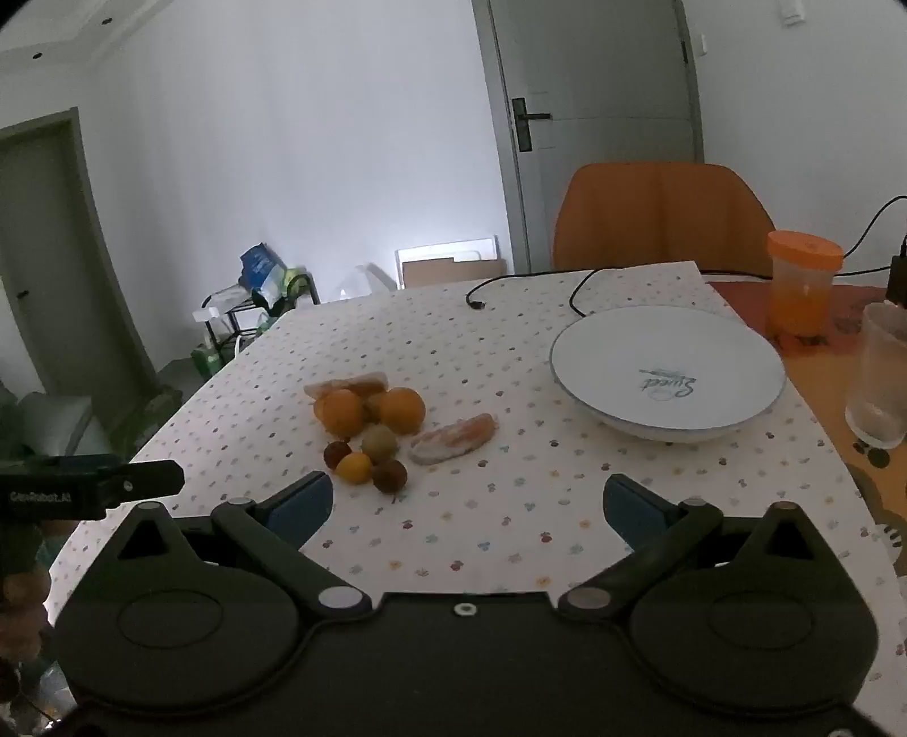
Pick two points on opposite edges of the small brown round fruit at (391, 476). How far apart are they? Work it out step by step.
Real size ≈ 2.5 cm
Opposite edges: (374, 485), (406, 470)
Size in the image = √((406 - 374)² + (485 - 470)²) = 35 px
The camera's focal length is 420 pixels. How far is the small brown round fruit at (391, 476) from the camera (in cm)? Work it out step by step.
Distance = focal length × real size / size in the image = 420 × 2.5 / 35 = 30.0 cm
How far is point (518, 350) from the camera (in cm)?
44.3
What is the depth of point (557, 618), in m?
0.052
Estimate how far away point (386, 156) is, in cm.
164.0
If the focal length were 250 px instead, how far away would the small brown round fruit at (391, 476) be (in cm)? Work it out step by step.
Distance = focal length × real size / size in the image = 250 × 2.5 / 35 = 17.9 cm
